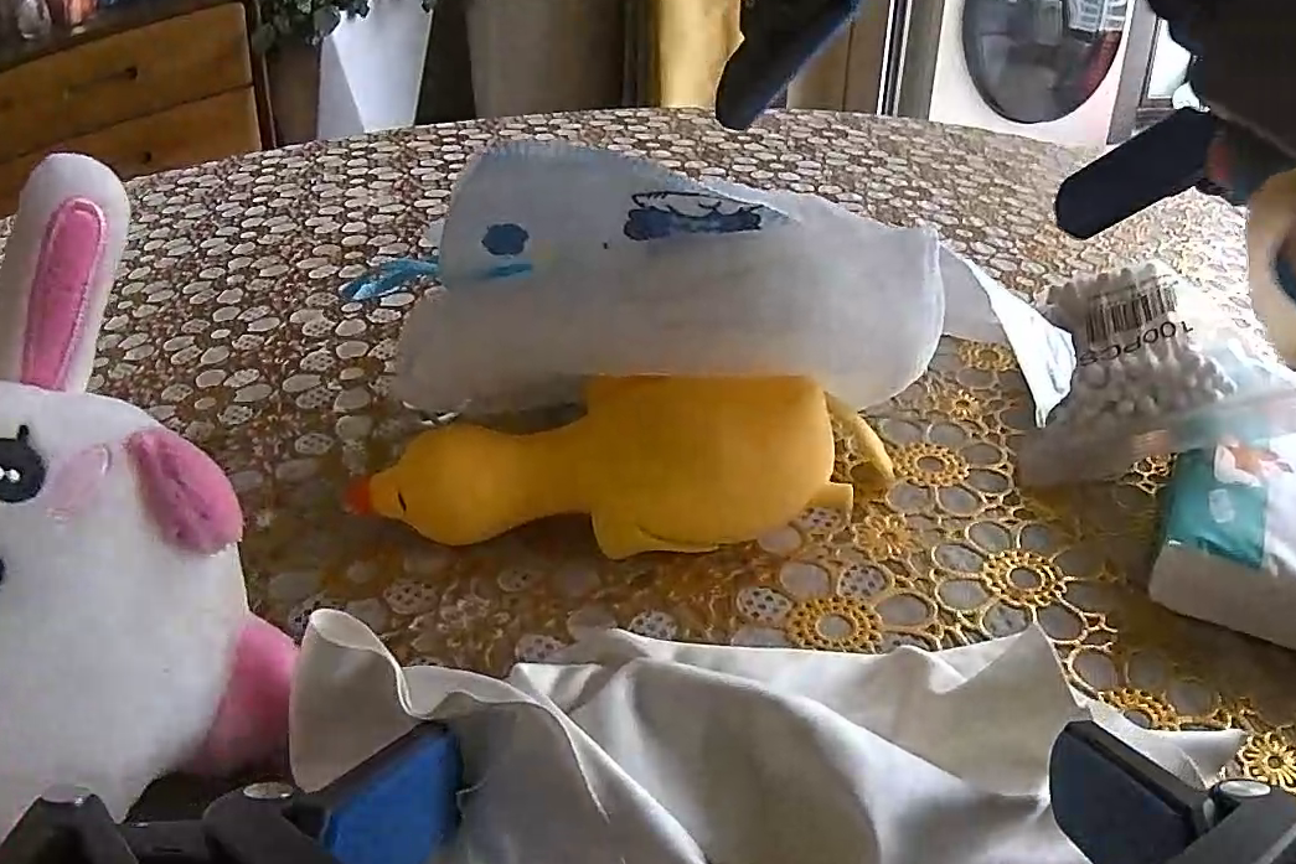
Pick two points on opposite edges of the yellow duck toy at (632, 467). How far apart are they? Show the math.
True size ≈ 12.0 cm
Edges: (388, 467), (891, 467)
Size in pixels = 891 - 388 = 503 px
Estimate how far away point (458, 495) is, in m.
0.195
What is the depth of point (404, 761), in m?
0.114
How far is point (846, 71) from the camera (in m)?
1.389
